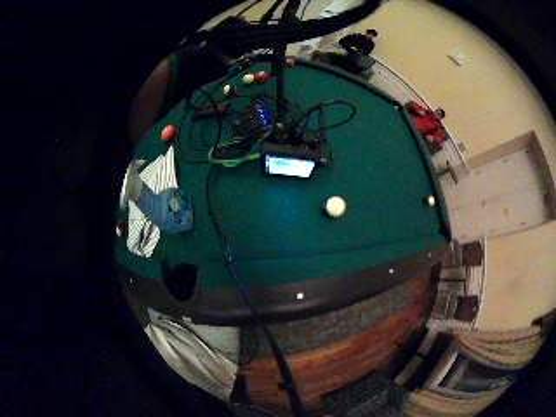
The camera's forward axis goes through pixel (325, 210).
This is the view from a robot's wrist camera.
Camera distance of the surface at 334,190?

40.1 cm.

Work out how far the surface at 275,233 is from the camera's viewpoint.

31.5 cm.

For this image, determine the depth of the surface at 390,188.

48.9 cm.

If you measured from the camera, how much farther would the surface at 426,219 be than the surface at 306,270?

25.1 cm.

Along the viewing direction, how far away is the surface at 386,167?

51.1 cm.

